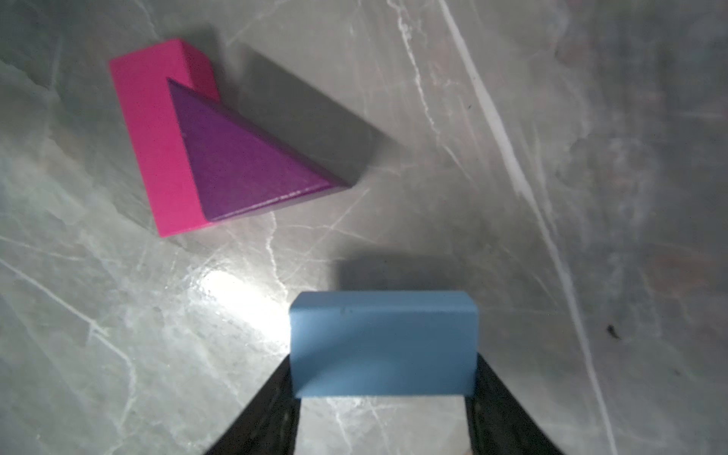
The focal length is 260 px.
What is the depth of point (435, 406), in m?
0.111
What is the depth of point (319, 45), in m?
0.100
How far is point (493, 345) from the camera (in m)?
0.108
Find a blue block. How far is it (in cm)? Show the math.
Location: (372, 343)
Endpoints: (290, 344), (477, 343)
Span in the image = √((477 − 290)² + (344 − 343)²) = 187 px
True span ≈ 5.8 cm
Distance from the camera = focal length × true span ÷ span in the image = 260 × 5.8 ÷ 187 = 8.1 cm
